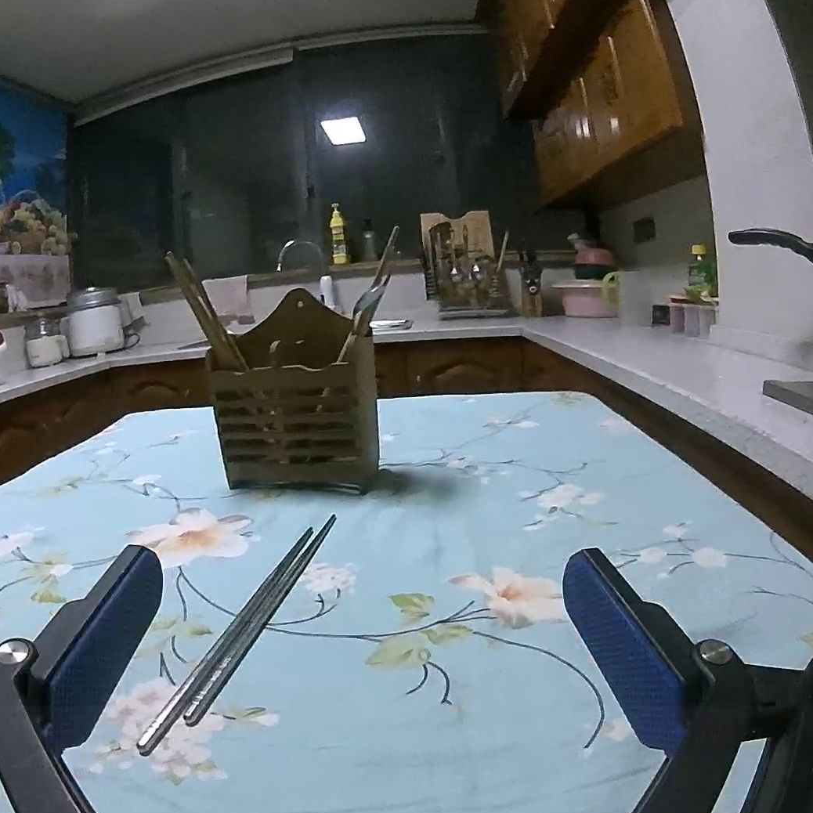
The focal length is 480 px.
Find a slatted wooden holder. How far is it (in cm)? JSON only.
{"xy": [299, 418], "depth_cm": 43.1}
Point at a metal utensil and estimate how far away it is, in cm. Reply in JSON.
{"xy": [299, 552], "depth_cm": 33.3}
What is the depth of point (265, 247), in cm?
215.1
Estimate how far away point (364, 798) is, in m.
0.137
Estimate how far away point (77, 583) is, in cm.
28.8
